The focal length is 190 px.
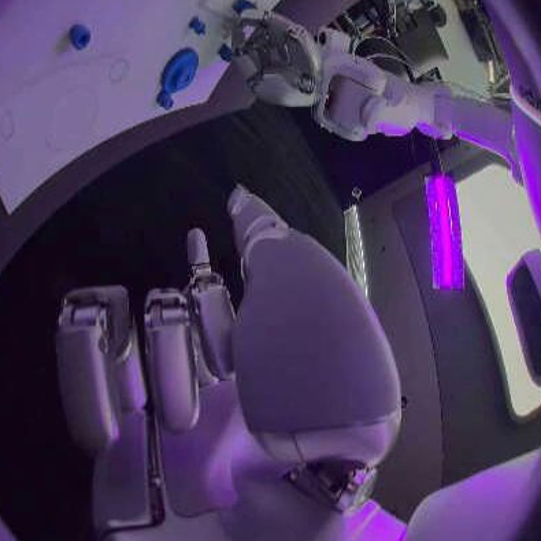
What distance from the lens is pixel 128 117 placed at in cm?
16.5

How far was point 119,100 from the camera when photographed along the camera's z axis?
13.2cm

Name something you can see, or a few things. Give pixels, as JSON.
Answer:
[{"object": "board", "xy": [89, 107]}]

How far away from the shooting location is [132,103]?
153 millimetres

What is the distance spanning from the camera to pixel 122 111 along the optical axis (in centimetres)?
14.9

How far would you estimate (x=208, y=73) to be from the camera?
245 millimetres

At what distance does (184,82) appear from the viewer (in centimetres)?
18.8
